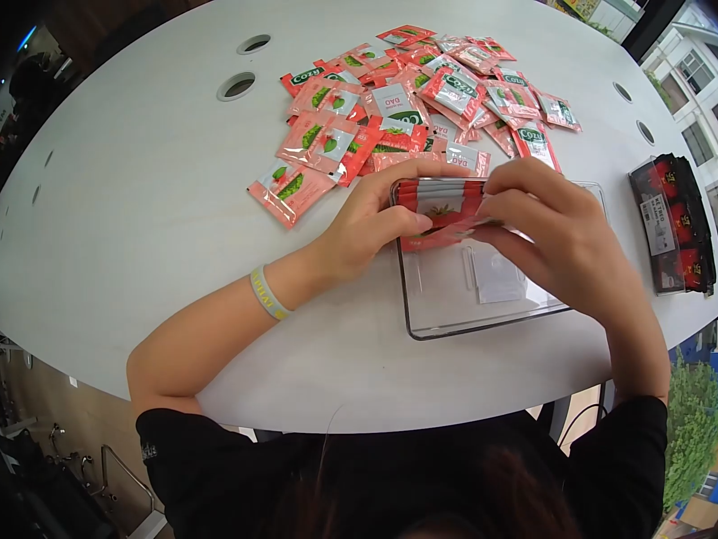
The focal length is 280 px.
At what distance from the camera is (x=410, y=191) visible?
7.16 inches

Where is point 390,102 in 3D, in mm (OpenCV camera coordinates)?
(33, -188, 268)

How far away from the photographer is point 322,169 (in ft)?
0.878

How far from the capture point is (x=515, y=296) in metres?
0.242

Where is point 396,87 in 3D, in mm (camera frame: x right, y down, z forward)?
(40, -211, 266)

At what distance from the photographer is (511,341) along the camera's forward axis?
0.741 ft

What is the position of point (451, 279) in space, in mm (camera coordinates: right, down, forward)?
(87, 9, 248)

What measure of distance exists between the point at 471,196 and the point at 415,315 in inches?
4.49

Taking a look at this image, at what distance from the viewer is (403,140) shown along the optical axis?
267 mm

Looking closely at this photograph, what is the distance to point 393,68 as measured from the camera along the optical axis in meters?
0.292

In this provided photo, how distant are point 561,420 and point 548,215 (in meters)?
0.539

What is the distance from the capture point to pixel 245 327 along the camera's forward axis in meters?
0.204

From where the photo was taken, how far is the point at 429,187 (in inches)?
7.17

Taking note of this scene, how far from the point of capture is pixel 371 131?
0.268 m

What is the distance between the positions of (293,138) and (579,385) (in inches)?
17.15
